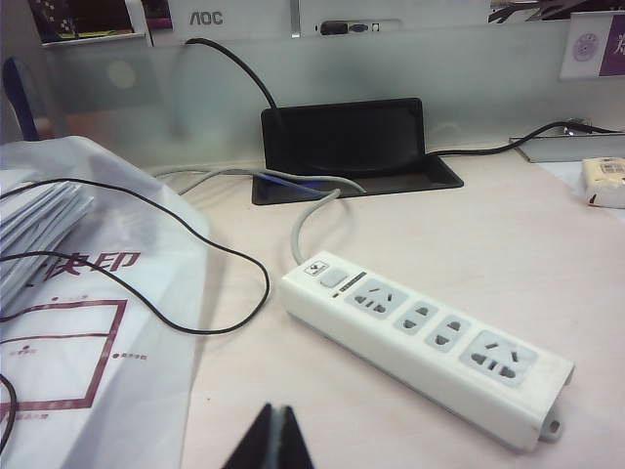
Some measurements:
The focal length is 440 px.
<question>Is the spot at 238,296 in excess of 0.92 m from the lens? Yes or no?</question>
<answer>no</answer>
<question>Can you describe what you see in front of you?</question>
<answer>I see a desk with a white object lying on it, a white bag with red printing on the left, several cables, and an open black cable opening near a frosted divider at the back.</answer>
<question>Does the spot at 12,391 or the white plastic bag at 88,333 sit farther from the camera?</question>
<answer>The white plastic bag at 88,333 is the more distant one.</answer>
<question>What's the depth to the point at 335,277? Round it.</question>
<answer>Close to 0.33 m.</answer>
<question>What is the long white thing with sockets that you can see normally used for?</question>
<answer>It is used to supply electricity to several plugged-in devices.</answer>
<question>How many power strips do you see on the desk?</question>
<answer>Just one.</answer>
